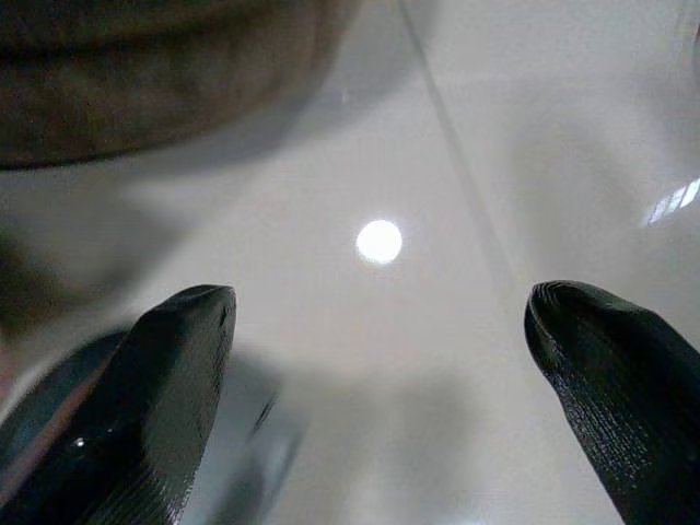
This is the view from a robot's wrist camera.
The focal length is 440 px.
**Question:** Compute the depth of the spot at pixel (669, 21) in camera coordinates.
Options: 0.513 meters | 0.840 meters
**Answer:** 0.840 meters

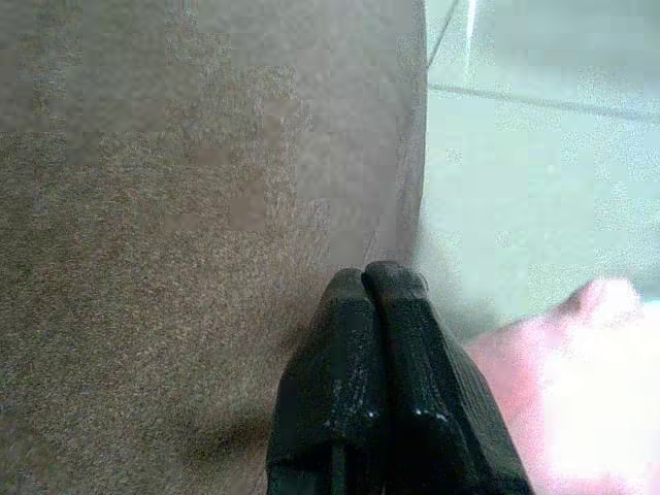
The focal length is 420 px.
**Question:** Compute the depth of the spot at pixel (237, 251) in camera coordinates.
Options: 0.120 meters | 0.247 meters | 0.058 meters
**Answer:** 0.120 meters

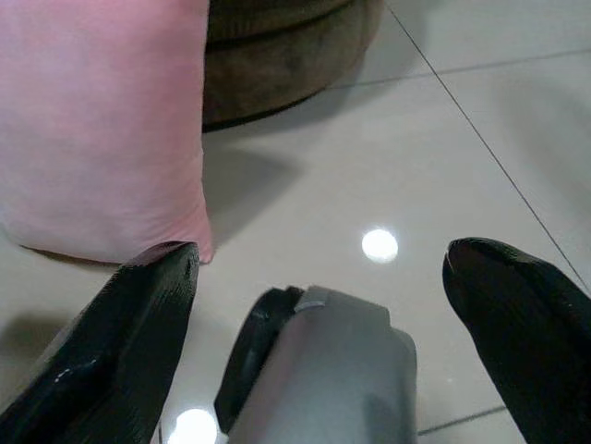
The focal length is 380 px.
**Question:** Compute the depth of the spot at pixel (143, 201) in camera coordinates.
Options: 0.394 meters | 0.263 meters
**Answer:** 0.394 meters

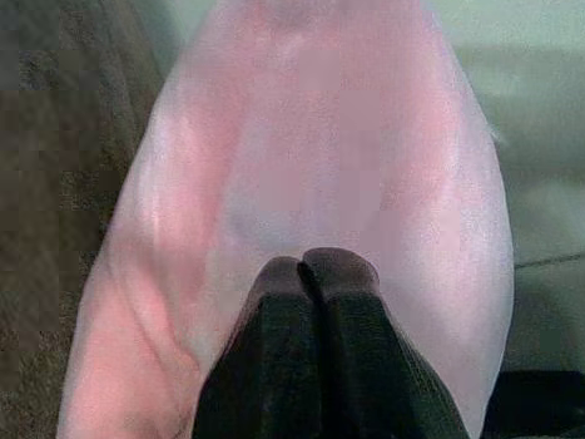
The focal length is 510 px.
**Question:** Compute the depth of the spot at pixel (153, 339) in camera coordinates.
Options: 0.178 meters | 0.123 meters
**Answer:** 0.123 meters

